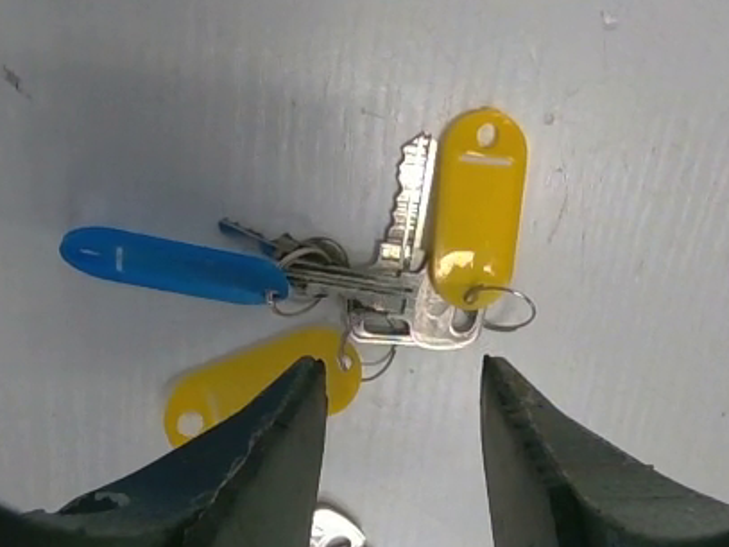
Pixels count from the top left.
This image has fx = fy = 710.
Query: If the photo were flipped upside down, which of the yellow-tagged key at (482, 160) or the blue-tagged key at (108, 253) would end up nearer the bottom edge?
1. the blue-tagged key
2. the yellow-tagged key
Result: 2.
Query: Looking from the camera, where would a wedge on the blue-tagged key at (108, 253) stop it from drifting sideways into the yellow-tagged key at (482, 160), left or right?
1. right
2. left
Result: 1.
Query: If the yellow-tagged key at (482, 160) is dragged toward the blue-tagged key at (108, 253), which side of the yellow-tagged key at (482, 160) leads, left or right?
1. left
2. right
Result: 1.
